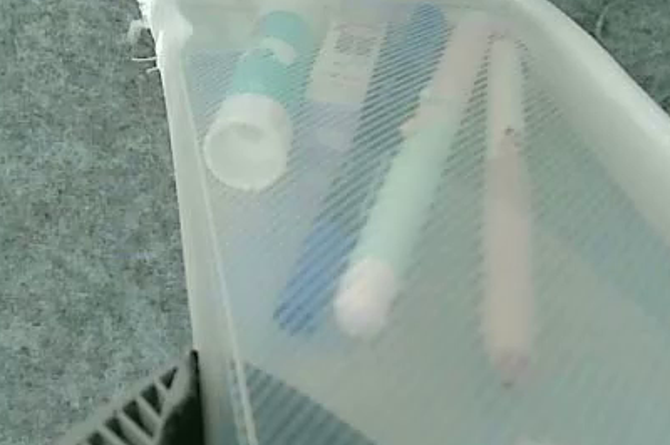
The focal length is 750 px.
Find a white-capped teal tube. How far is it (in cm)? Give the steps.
Pixel: (250, 131)
Edges: (229, 90), (295, 107)
Apparent size = sqrt((295 - 229)^2 + (107 - 90)^2) = 68 px
Real size: about 1.8 cm
Distance = focal length * real size / apparent size = 750 * 1.8 / 68 = 19.9 cm
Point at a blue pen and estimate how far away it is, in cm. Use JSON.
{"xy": [411, 51], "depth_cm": 21.7}
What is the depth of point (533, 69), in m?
0.223
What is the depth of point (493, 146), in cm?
20.3
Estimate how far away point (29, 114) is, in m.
0.243
